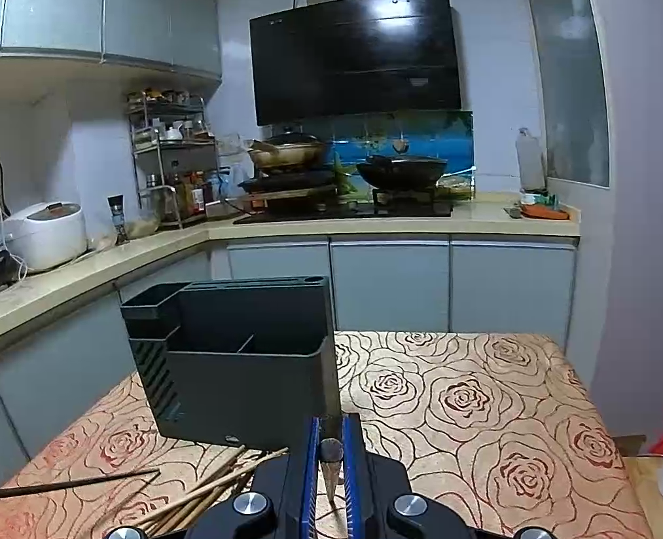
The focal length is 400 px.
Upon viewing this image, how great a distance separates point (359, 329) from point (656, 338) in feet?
2.929

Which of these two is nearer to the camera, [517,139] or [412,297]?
[412,297]

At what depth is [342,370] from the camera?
53.6cm

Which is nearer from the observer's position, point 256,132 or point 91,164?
point 91,164

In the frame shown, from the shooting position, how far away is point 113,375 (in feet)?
3.024

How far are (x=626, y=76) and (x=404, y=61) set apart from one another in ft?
3.047

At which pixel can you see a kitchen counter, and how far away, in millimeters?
(7, 312), 637 millimeters

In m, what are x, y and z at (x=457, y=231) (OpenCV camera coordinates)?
(0.357, -0.115, 1.114)

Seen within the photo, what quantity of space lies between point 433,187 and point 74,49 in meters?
1.310

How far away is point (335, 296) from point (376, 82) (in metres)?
0.864

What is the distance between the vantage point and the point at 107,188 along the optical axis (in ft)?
4.417

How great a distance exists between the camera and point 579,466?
0.298 meters

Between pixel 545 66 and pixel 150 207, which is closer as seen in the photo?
pixel 545 66

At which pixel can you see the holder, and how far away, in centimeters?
(236, 371), 35.9 centimeters

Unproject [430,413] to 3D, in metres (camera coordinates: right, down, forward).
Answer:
(0.112, 0.158, 0.419)

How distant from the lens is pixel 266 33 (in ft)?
4.994

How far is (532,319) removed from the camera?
1103mm

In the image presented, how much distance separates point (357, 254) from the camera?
1220 millimetres

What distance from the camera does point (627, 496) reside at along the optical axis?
0.245 m
